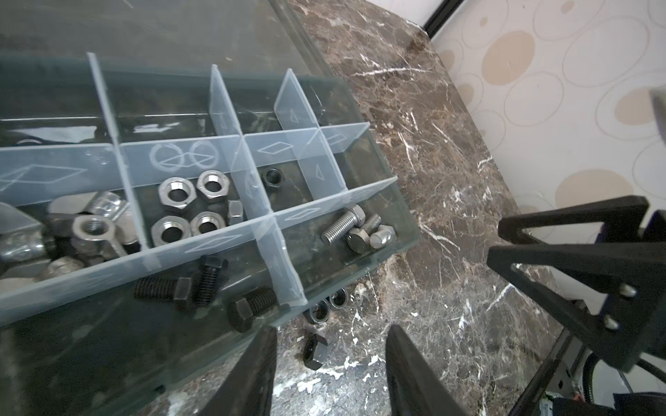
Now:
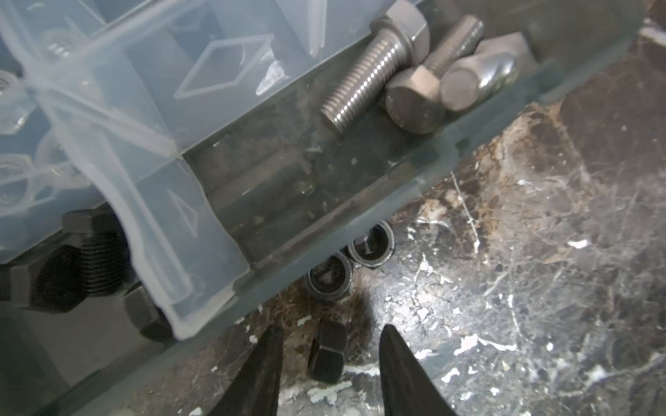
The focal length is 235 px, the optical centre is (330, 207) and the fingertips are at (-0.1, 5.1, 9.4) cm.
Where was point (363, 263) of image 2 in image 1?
[335, 307]
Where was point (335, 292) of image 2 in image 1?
[323, 319]
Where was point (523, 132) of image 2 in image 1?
[394, 261]
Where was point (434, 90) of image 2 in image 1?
[366, 239]
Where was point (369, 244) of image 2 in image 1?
[334, 300]
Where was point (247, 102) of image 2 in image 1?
[293, 223]
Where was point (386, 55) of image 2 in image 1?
[350, 220]
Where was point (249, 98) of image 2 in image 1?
[295, 222]
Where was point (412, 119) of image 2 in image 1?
[357, 247]
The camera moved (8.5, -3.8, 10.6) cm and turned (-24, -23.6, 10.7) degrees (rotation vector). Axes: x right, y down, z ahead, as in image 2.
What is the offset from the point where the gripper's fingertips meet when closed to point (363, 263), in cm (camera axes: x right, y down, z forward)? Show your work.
Match in image 1: (335, 307)
Lens distortion: small
Corrected for the turn = (335, 307) rotated by (24, 23.6, -10.7) degrees = (445, 195)
Parallax in x = 445 - 363 = 82 px
Pixels from centre = 445 - 330 = 115 px
Depth = (focal length × move right - pixels from centre × move ahead) / parallax = (235 × 8.5 - 115 × 10.6) / 82 = (1997.5 - 1219) / 82 = 778.5 / 82 = 9.5 cm
Right of the camera ≈ 1.3 cm
Down from the camera ≈ 2.1 cm
From the fingertips = (right, down, depth) - fingertips = (1.3, 2.1, 9.5) - (-0.1, 5.1, 9.4) = (1.4, -3.0, 0.1) cm
Between the fingers? no
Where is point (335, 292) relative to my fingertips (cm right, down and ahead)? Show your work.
Match in image 1: (323, 319)
Lens distortion: small
Corrected for the turn = (323, 319) rotated by (24, 23.6, -10.7) degrees = (433, 207)
Parallax in x = 433 - 335 = 98 px
Pixels from centre = 433 - 330 = 103 px
Depth = (focal length × move right - pixels from centre × move ahead) / parallax = (235 × 8.5 - 103 × 10.6) / 98 = (1997.5 - 1091.8) / 98 = 905.7 / 98 = 9.2 cm
Right of the camera ≈ 0.2 cm
Down from the camera ≈ 3.1 cm
From the fingertips = (right, down, depth) - fingertips = (0.2, 3.1, 9.2) - (-0.1, 5.1, 9.4) = (0.3, -2.0, -0.2) cm
Between the fingers? maybe
